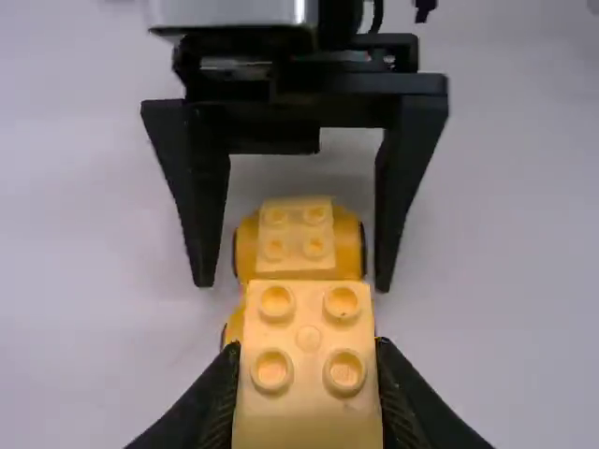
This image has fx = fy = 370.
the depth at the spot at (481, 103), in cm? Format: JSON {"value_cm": 25.8}
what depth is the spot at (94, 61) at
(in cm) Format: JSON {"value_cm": 32.6}
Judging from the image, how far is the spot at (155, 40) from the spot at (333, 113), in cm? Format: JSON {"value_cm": 26.9}
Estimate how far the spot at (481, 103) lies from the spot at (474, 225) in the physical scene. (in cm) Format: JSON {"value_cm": 11.1}
